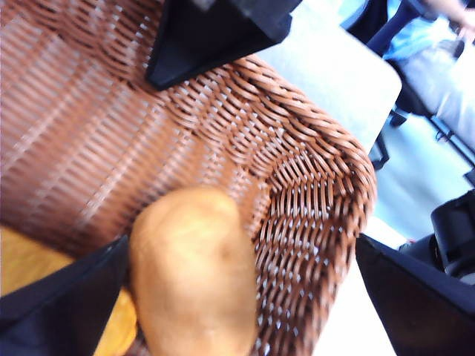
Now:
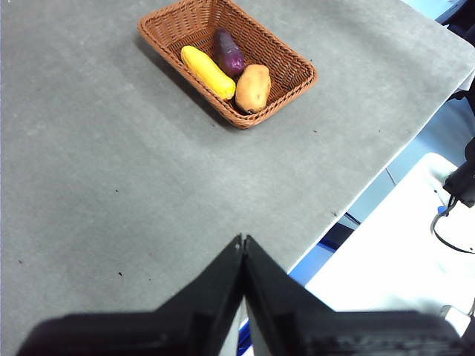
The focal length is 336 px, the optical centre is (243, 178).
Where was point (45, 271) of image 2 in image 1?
out of view
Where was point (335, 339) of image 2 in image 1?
on the gripper
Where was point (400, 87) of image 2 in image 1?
hidden
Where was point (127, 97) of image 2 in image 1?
out of view
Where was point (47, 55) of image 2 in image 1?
out of view
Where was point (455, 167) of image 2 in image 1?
[392, 243]
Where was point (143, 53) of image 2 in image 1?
out of view
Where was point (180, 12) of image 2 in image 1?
out of view
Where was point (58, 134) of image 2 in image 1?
out of view
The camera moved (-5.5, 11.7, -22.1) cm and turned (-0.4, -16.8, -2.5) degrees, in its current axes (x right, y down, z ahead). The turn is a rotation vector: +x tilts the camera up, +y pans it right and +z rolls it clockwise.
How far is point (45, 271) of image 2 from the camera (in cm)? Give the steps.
In image 1: out of view, so can't triangulate
Depth by eye ≈ 42.2 cm
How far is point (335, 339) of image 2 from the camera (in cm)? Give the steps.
In image 1: it moves with the camera, so can't triangulate
Depth by eye ≈ 5.2 cm
